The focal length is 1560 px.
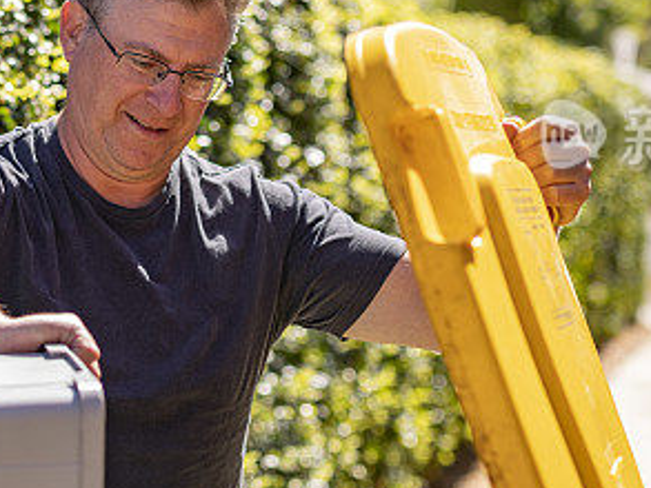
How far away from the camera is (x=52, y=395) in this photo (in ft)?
4.63

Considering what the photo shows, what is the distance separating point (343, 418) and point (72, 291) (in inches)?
120

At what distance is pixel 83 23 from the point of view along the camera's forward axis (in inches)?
89.9

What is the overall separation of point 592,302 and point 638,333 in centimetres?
300

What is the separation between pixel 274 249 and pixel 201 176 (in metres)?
0.16

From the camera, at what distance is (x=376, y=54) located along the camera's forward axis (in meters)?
1.84

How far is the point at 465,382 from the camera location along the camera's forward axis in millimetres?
1761

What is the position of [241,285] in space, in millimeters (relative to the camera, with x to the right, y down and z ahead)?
(-129, 63, 2396)

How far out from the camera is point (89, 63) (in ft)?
7.42

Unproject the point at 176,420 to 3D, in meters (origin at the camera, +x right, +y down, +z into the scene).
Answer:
(-0.22, 0.26, 2.30)

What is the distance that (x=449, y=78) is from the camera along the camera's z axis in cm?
197

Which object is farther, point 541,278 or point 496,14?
point 496,14

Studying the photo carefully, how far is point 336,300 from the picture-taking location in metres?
2.49

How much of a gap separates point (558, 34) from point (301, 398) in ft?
38.3

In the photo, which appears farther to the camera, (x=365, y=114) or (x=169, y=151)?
(x=169, y=151)

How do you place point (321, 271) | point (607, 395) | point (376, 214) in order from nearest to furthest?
1. point (607, 395)
2. point (321, 271)
3. point (376, 214)

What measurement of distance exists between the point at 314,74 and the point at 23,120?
1643mm

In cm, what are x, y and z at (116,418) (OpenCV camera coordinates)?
(-30, 25, 223)

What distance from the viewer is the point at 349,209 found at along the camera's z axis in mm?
5028

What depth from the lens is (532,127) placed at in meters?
2.32

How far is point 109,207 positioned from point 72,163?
0.30 feet

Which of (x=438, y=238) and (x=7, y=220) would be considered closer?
(x=438, y=238)

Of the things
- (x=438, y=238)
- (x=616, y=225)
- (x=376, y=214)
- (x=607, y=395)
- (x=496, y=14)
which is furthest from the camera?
(x=496, y=14)
